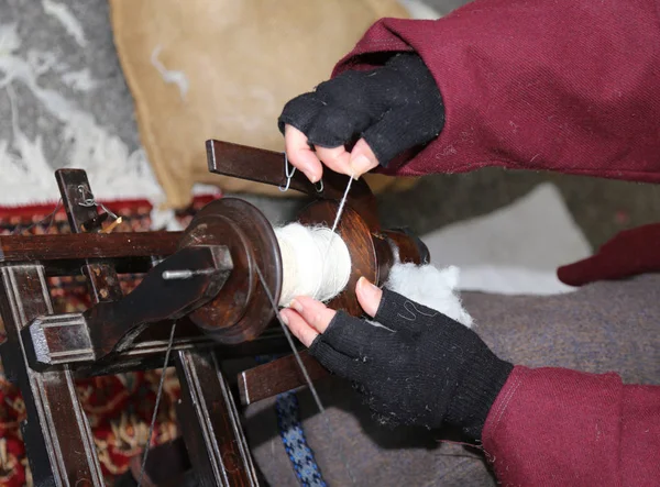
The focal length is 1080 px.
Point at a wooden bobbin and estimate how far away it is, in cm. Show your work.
Position in the image: (265, 251)
Opposite edges: (179, 246), (413, 235)
Size in pixels = √((413 - 179)² + (246 - 235)²) = 234 px
Real size ≈ 17.6 cm
Depth = focal length × real size / size in pixels = 1080 × 17.6 / 234 = 81.2 cm
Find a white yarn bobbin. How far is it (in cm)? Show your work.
Position in the image: (311, 263)
Opposite edges: (295, 223), (327, 300)
Size in pixels = √((327 - 295)² + (300 - 223)²) = 83 px
Real size ≈ 6.7 cm
Depth = focal length × real size / size in pixels = 1080 × 6.7 / 83 = 87.2 cm
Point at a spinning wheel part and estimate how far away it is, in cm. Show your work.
Position in the image: (243, 279)
Opposite edges: (233, 198), (242, 341)
Size in pixels = √((242 - 233)² + (341 - 198)²) = 143 px
Real size ≈ 10.6 cm
Depth = focal length × real size / size in pixels = 1080 × 10.6 / 143 = 80.1 cm
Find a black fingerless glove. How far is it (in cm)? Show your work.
Position in the image: (415, 366)
Opposite edges: (325, 333), (496, 395)
Size in pixels = √((496 - 325)² + (395 - 333)²) = 182 px
Real size ≈ 14.5 cm
Depth = focal length × real size / size in pixels = 1080 × 14.5 / 182 = 86.0 cm
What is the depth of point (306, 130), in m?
0.845
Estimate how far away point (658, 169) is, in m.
1.008
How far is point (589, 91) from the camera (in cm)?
92.3
